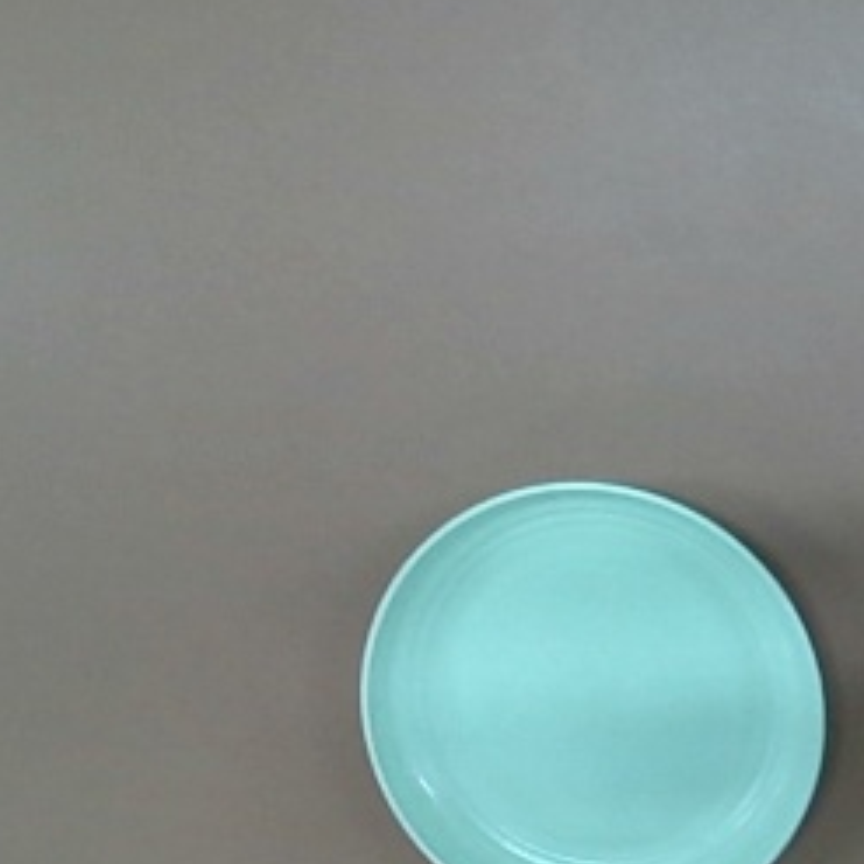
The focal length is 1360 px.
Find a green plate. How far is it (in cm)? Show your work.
Pixel: (592, 711)
Edges: (362, 710), (827, 710)
Size in pixels = 827 - 362 = 465 px
Physical size: about 20.0 cm
Distance from the camera = focal length * physical size / size in pixels = 1360 * 20.0 / 465 = 58.5 cm
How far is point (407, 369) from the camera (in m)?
0.587
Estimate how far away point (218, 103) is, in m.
0.585
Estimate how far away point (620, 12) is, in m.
0.544
